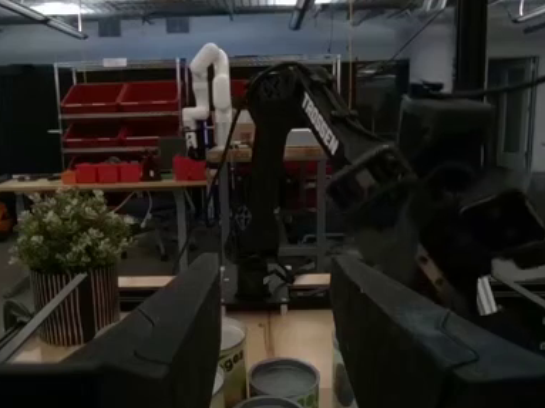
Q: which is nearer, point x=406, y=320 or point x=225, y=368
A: Point x=406, y=320.
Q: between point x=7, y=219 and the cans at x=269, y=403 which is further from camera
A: Point x=7, y=219.
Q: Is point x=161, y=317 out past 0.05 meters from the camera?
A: Yes.
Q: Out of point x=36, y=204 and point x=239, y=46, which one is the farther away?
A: Point x=239, y=46.
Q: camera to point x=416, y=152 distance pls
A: 0.391 meters.
